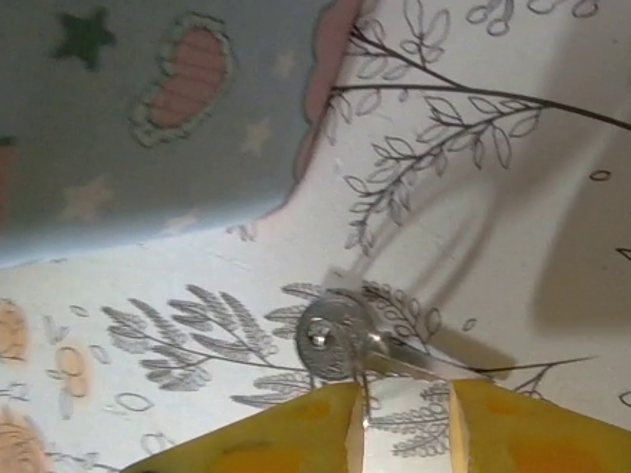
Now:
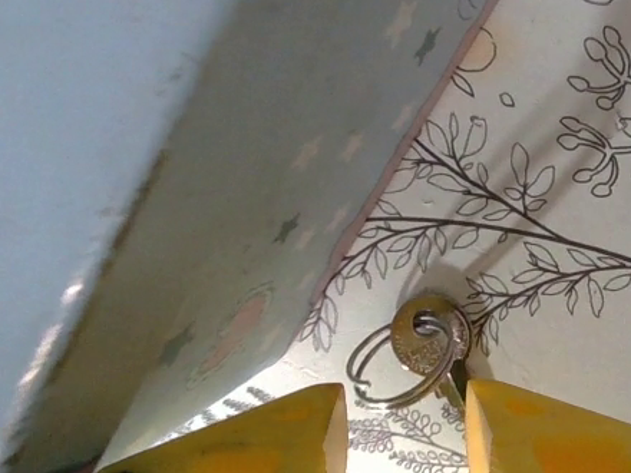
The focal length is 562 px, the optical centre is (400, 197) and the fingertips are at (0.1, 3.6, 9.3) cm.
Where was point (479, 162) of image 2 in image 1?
[374, 19]
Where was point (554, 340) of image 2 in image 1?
[465, 201]
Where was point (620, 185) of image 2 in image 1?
[516, 19]
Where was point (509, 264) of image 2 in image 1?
[413, 123]
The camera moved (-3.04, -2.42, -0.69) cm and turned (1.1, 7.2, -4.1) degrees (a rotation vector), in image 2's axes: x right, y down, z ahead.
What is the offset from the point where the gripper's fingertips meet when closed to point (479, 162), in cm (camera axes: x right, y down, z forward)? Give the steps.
In image 1: (374, 19)
Lens distortion: small
Without the rotation = (374, 19) rotated by (-1.1, -7.2, 4.1) degrees = (315, 25)
Parallax in x = 315 - 479 = -164 px
Pixels from centre = 315 - 400 = -85 px
Depth = (focal length * move right - pixels from centre * move ahead) / parallax = (562 * (-3.04) - (-85) * (-0.69)) / (-164) = (-1708.48 - 58.65) / (-164) = -1767.13 / (-164) = 10.8 cm
Right of the camera = (x - centre x) * depth / focal length = (479 - 400) * 10.8 / 562 = 1.5 cm
Down from the camera = (y - centre y) * depth / focal length = (162 - 197) * 10.8 / 562 = -0.7 cm
From the fingertips = (right, down, depth) - fingertips = (1.5, -0.7, 10.8) - (0.1, 3.6, 9.3) = (1.4, -4.3, 1.5) cm
Between the fingers? no
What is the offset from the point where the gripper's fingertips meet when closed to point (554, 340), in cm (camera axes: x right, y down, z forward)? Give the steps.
In image 1: (465, 201)
Lens distortion: small
Without the rotation = (465, 201) rotated by (-1.1, -7.2, 4.1) degrees = (393, 214)
Parallax in x = 393 - 554 = -161 px
Pixels from centre = 393 - 400 = -7 px
Depth = (focal length * move right - pixels from centre * move ahead) / parallax = (562 * (-3.04) - (-7) * (-0.69)) / (-161) = (-1708.48 - 4.83) / (-161) = -1713.31 / (-161) = 10.6 cm
Right of the camera = (x - centre x) * depth / focal length = (554 - 400) * 10.6 / 562 = 2.9 cm
Down from the camera = (y - centre y) * depth / focal length = (340 - 197) * 10.6 / 562 = 2.7 cm
From the fingertips = (right, down, depth) - fingertips = (2.9, 2.7, 10.6) - (0.1, 3.6, 9.3) = (2.8, -0.9, 1.3) cm
Between the fingers? maybe
